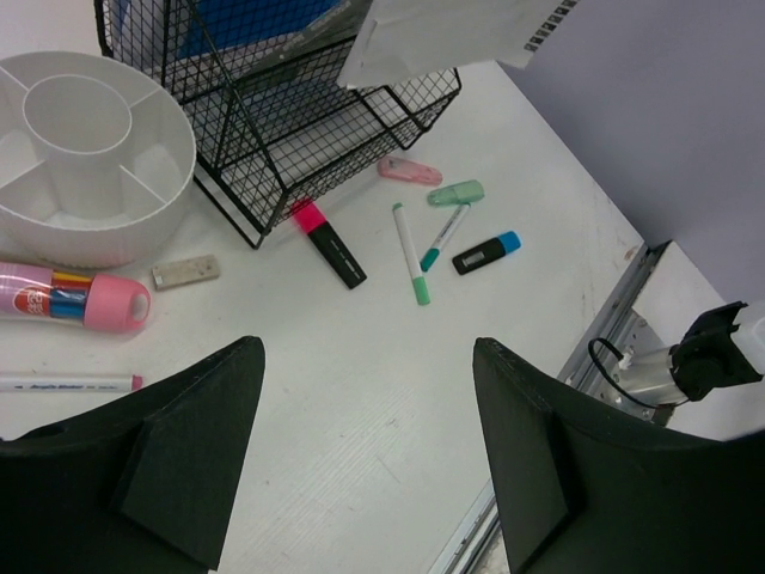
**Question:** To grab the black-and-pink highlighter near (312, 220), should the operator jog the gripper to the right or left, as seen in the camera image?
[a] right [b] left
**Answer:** [b]

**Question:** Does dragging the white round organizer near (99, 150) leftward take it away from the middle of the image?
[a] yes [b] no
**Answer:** [a]

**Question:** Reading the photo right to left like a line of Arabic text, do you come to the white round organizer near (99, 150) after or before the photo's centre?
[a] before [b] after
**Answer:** [b]

